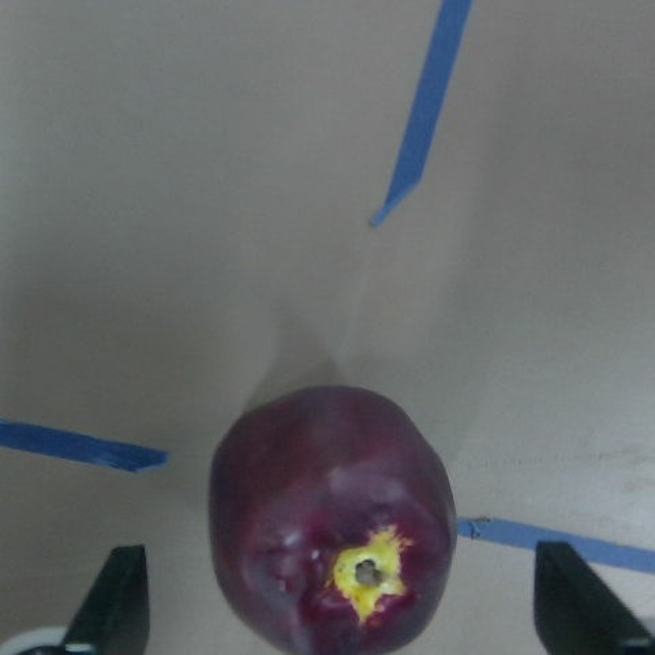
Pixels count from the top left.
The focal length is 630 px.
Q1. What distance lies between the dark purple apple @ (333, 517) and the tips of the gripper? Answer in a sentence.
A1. The Euclidean distance from the gripper fingertips to the dark purple apple @ (333, 517) is 1.0 cm.

